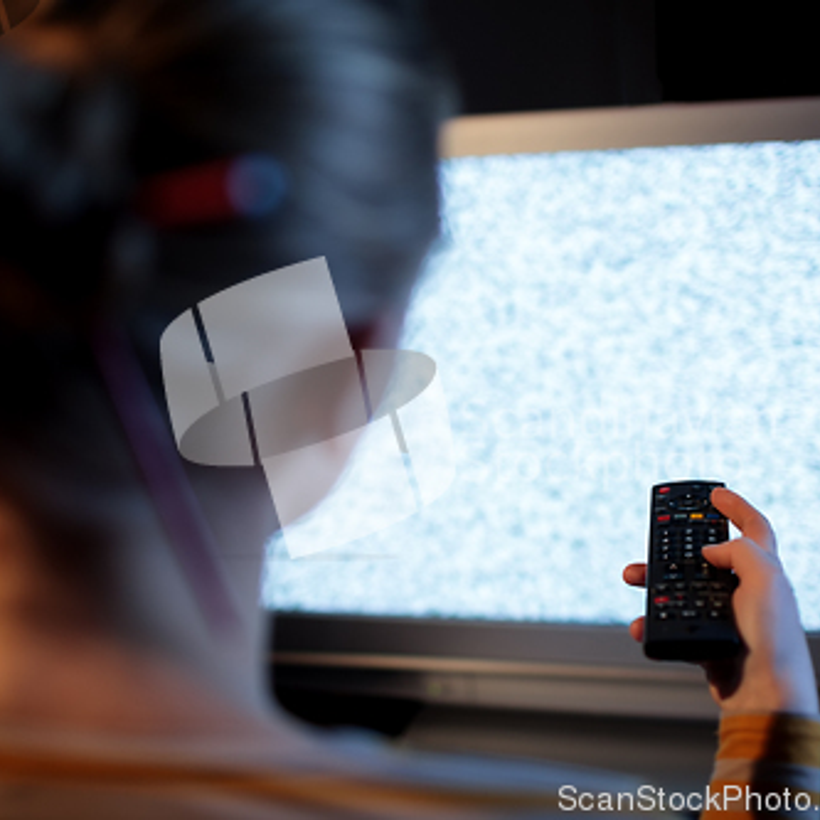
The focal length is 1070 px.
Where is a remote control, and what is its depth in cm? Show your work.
Position in the image: (688, 577)
Edge pixels: (680, 481), (693, 658)
Apparent span = sqrt((693 - 680)^2 + (658 - 481)^2) = 177 px
True span: about 12.5 cm
Depth = focal length * true span / apparent span = 1070 * 12.5 / 177 = 75.6 cm
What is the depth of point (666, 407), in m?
0.87
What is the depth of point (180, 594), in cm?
57.4
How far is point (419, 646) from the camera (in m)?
0.94
